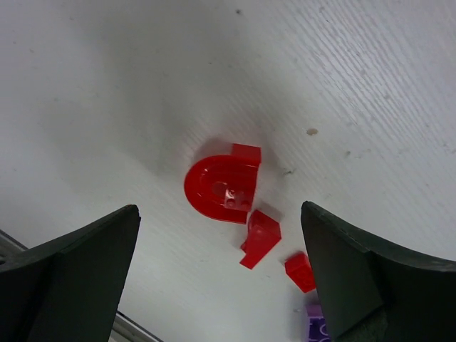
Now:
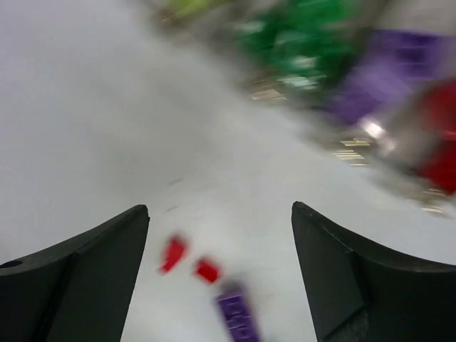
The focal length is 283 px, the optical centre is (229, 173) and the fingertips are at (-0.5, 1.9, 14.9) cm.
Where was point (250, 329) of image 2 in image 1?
out of view
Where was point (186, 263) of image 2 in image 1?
[273, 256]
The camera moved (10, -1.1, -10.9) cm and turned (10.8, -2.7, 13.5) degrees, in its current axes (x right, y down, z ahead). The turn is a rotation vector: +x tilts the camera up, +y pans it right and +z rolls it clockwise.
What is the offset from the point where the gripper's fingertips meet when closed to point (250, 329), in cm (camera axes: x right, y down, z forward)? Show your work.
In image 1: out of view, so can't triangulate
Depth by eye ≈ 28.4 cm
Right of the camera ≈ 2.1 cm
Down from the camera ≈ 15.9 cm
Offset = (right, down, depth) - fingertips = (2.1, 15.9, 28.4) - (-0.5, 1.9, 14.9) = (2.6, 14.0, 13.5) cm
Between the fingers? no
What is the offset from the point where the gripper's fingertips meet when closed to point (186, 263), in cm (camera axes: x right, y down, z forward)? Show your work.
In image 1: (273, 256)
Lens distortion: small
Corrected for the turn = (273, 256) rotated by (-10.8, 2.7, -13.5) degrees = (317, 303)
Parallax in x = 317 - 186 = 131 px
Pixels from centre = 317 - 229 = 88 px
Depth = (focal length * move right - pixels from centre * move ahead) / parallax = (283 * 10 - 88 * (-10.9)) / 131 = (2830 - (-959.2)) / 131 = 3789.2 / 131 = 28.9 cm
Right of the camera = (x - centre x) * depth / focal length = (186 - 229) * 28.9 / 283 = -4.4 cm
Down from the camera = (y - centre y) * depth / focal length = (263 - 173) * 28.9 / 283 = 9.2 cm
Offset = (right, down, depth) - fingertips = (-4.4, 9.2, 28.9) - (-0.5, 1.9, 14.9) = (-3.9, 7.3, 14.0) cm
Between the fingers? no
